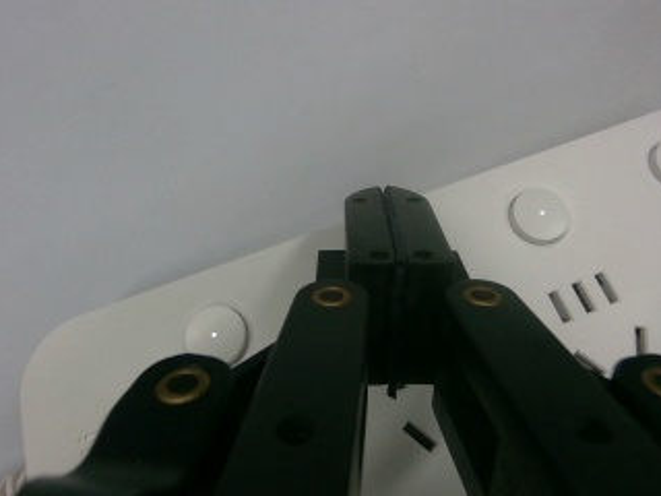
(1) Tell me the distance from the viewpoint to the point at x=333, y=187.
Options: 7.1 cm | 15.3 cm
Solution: 15.3 cm
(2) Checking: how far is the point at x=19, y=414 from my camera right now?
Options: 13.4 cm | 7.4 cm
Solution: 13.4 cm
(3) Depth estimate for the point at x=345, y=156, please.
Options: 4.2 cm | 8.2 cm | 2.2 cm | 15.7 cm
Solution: 15.7 cm
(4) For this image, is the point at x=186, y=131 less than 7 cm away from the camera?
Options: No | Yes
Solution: No
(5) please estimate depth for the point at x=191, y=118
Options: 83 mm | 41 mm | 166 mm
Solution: 166 mm
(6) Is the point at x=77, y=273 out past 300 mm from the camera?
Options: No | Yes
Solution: No
